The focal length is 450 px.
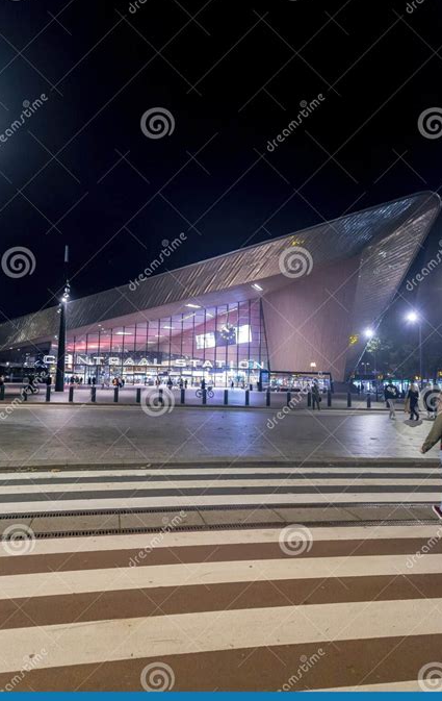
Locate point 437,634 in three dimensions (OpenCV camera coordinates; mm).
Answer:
(1522, 1995, 3212)

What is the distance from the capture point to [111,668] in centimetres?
284

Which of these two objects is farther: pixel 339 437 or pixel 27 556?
pixel 339 437

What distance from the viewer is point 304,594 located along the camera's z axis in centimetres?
378

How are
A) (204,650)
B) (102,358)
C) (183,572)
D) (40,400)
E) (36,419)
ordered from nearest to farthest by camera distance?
1. (204,650)
2. (183,572)
3. (36,419)
4. (40,400)
5. (102,358)

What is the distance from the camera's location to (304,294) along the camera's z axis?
4400 cm

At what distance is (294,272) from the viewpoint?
41.9m

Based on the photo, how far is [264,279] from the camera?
140ft

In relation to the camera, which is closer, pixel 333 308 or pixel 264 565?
pixel 264 565

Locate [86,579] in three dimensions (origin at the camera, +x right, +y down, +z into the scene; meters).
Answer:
(-1.16, 1.98, 3.99)

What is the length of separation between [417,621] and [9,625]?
296cm

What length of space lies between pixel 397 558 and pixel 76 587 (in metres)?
3.04

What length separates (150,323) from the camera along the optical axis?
5143 cm

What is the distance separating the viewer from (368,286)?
39248 millimetres

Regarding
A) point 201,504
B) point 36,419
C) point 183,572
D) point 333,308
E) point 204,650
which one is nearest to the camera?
point 204,650

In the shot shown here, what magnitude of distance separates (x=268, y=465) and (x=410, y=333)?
49.8 m

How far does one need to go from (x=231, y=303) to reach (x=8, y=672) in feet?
161

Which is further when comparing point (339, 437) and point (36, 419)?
point (36, 419)

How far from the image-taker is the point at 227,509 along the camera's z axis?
6085mm

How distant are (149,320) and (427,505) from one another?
1817 inches

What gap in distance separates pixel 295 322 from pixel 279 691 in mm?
43957

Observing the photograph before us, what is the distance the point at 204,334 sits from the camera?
51.8 m

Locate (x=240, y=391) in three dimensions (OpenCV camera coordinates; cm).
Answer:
(178, 363, 4096)
